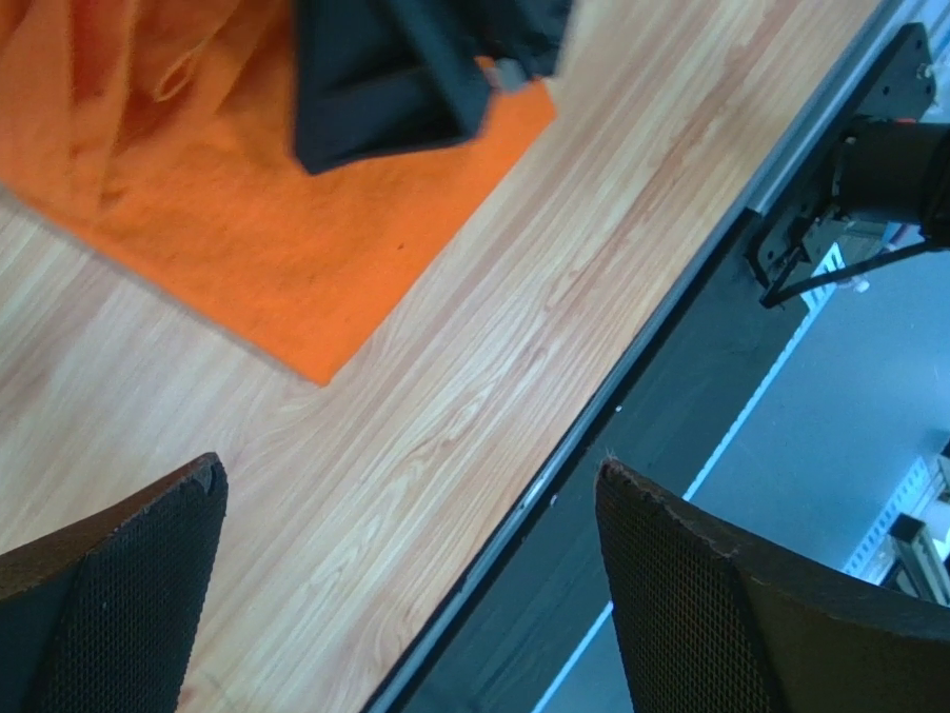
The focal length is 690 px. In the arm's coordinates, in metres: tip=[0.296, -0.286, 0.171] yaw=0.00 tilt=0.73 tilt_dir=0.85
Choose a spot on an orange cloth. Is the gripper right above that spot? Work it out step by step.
Orange cloth: at (132, 130)
Where the gripper would land: (213, 317)
Gap right in the image: about -0.023 m
Gap up in the image: about 0.071 m
Image right, in the arm's axes = (cos(yaw), sin(yaw)) = (cos(0.00), sin(0.00)) = (1.000, 0.000)
Image up, in the arm's axes = (-sin(yaw), cos(yaw)) = (0.000, 1.000)
Move = gap right * image right + gap up * image up = -0.023 * (1.000, 0.000) + 0.071 * (0.000, 1.000) = (-0.023, 0.071) m
Target = tip + move = (0.296, -0.286) + (-0.023, 0.071) = (0.273, -0.215) m
Length of the move = sqrt((-0.023)^2 + 0.071^2) = 0.075 m
Lined up (within 0.02 m)? 0.075 >= 0.02, so no
